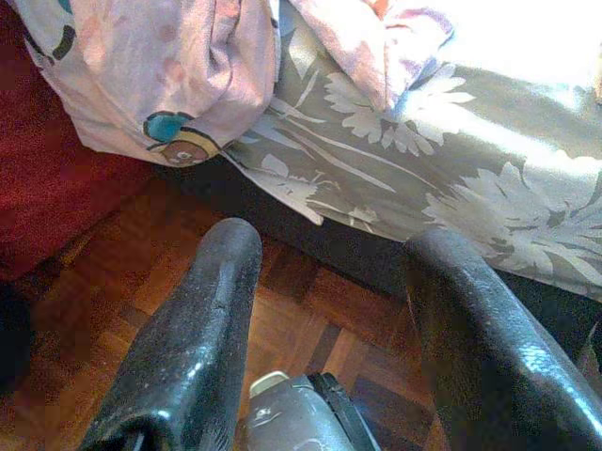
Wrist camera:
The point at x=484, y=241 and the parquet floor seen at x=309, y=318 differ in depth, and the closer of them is the point at x=484, y=241.
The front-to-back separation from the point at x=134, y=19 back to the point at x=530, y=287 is 3.8 in.
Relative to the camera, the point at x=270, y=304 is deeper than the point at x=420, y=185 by 11.3 in.
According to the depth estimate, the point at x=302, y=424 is 8.9 in from the camera.
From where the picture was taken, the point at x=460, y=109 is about 11.2 in away.
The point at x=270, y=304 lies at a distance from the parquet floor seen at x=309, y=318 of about 2.7 in.
